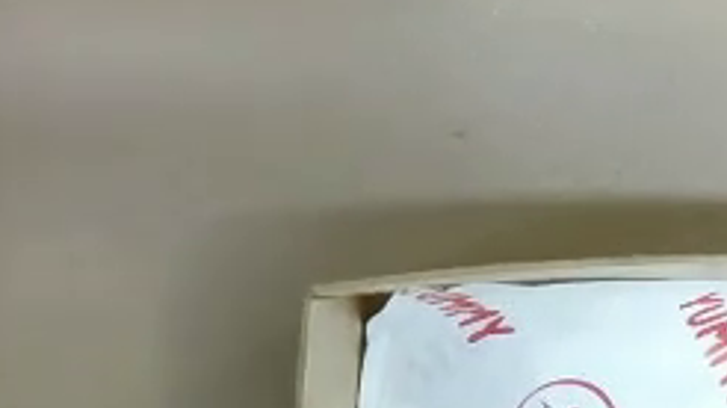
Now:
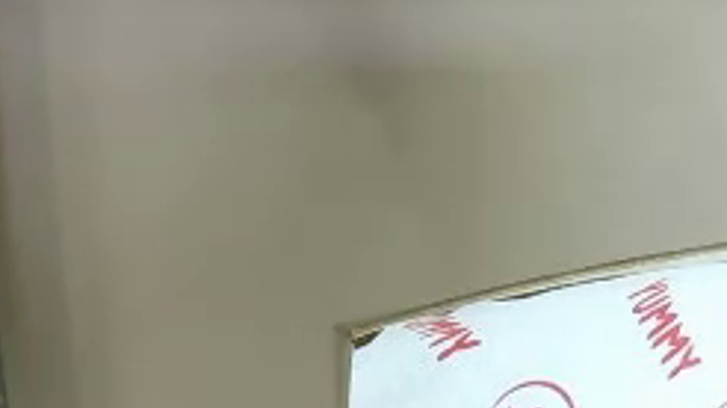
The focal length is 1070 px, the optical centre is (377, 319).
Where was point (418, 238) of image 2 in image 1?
[662, 2]
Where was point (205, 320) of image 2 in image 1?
[187, 154]
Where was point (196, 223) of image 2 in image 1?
out of view
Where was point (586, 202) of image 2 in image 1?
out of view
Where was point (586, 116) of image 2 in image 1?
out of view
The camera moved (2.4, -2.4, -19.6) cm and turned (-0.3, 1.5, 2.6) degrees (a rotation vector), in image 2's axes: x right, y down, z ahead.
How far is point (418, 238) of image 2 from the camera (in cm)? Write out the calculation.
In image 1: (662, 2)
Lens distortion: too large to triangulate
Estimated depth ≈ 35.2 cm
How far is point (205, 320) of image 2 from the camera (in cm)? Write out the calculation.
In image 1: (187, 154)
Lens distortion: small
Without the rotation = (187, 154) rotated by (0.3, -1.5, -2.6) degrees = (150, 157)
Shift in y = 157 − 320 = -163 px
Pixels from centre = 157 − 319 = -162 px
Depth = (focal length × move down − pixels from centre × move ahead) / shift = (1070 × (-2.4) − (-162) × (-19.6)) / (-163) = (-2568 − 3175.2) / (-163) = -5743.2 / (-163) = 35.2 cm
